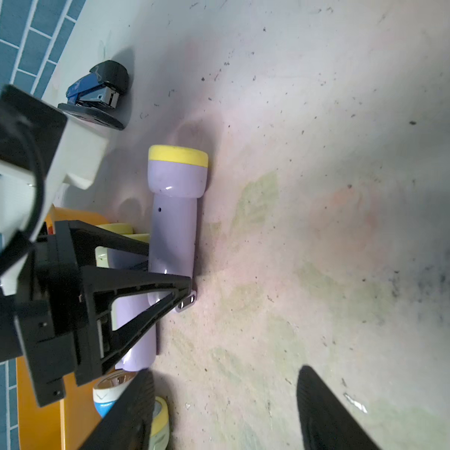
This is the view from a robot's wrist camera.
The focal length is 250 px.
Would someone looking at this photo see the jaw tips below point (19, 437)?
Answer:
no
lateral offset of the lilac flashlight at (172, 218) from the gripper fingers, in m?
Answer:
left by 0.037 meters
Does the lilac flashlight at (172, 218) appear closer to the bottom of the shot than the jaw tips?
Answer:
no
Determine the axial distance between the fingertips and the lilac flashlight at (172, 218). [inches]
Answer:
4.7 inches
